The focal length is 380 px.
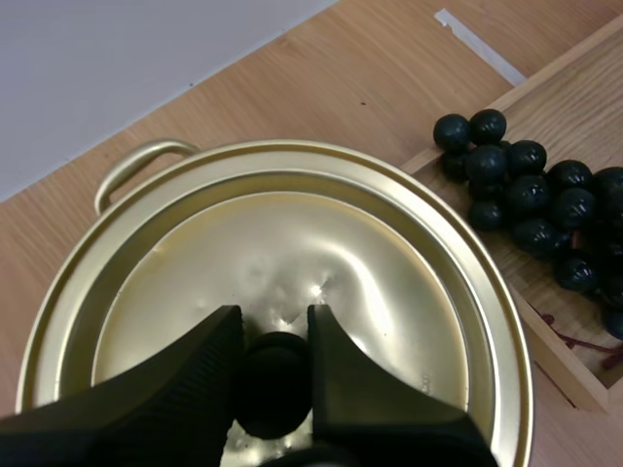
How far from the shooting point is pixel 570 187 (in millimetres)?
191

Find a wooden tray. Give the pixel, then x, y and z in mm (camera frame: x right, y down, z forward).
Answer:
(573, 96), at (171, -91, 252)

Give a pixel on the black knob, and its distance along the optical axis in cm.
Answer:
[273,383], 11.1 cm

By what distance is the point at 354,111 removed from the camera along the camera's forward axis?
264 millimetres

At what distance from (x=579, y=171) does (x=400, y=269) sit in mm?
120

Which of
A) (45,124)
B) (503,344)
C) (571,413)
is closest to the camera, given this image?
(503,344)

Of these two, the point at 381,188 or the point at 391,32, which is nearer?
the point at 381,188

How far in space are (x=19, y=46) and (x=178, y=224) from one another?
264mm

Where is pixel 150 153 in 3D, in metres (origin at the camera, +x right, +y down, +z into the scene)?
(-0.066, -0.031, 0.148)

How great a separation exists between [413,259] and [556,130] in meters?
0.168

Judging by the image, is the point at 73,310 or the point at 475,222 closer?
the point at 73,310

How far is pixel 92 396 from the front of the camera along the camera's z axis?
0.067m

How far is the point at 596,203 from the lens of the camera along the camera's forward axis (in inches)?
7.07

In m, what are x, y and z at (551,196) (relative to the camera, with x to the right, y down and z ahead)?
(0.117, -0.018, 0.189)

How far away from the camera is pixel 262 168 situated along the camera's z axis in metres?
0.153

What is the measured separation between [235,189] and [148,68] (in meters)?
0.189

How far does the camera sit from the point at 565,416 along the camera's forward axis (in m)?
0.200

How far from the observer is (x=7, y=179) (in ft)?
0.828

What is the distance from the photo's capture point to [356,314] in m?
0.148
